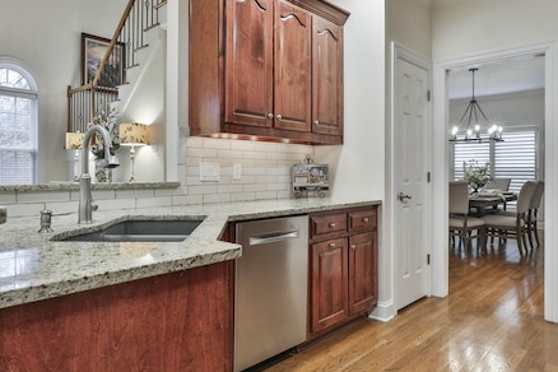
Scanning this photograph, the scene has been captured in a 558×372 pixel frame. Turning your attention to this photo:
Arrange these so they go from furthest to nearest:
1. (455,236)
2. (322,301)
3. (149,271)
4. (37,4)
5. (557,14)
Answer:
(455,236) > (37,4) > (557,14) > (322,301) > (149,271)

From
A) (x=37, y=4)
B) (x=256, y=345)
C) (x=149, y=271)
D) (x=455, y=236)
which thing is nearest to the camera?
(x=149, y=271)

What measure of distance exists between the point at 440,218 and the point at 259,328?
2226 millimetres

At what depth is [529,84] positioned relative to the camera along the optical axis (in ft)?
25.4

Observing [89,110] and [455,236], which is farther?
[455,236]

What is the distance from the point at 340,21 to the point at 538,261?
4.00m

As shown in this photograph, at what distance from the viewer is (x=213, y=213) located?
6.97 ft

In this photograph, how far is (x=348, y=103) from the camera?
3.37m

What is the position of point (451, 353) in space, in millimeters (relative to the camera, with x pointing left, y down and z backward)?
(-1063, 1042, -2622)

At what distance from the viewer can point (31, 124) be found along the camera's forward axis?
189 inches

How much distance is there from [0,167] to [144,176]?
2.76 m

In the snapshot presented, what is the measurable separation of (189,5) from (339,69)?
4.45 feet

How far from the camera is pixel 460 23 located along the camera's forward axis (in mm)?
3657

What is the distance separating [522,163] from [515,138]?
21.1 inches

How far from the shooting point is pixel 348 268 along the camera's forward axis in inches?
113

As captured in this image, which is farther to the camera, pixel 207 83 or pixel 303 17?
pixel 303 17

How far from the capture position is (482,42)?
3.54m

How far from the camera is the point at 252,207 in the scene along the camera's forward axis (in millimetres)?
2526

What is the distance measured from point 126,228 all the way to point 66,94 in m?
3.96

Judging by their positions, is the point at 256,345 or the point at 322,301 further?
the point at 322,301

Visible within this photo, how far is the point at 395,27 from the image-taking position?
327 cm

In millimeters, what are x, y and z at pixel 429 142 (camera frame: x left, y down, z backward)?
(-1342, -399, -3719)

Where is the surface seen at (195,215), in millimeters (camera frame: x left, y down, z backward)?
(430, 152, -2004)
